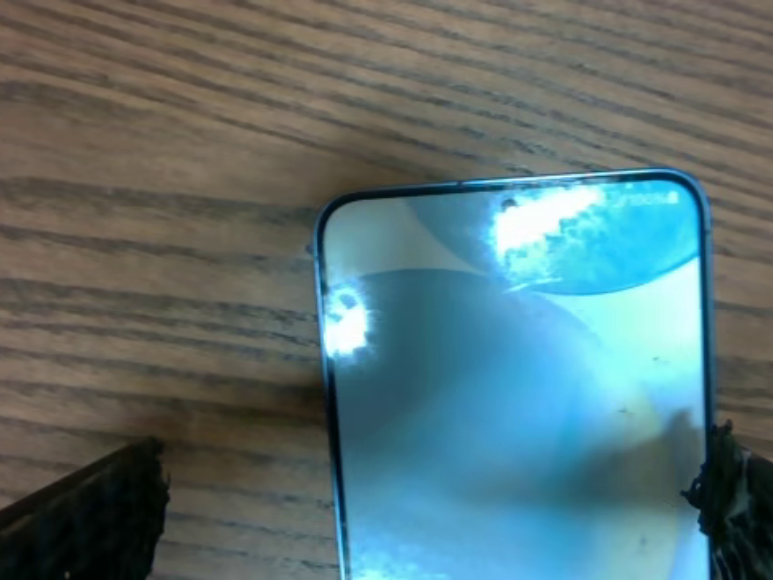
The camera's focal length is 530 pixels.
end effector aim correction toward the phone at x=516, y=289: 1.9 centimetres right and 2.9 centimetres up.
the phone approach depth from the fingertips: 1.9 centimetres.
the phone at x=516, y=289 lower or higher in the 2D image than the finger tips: Higher.
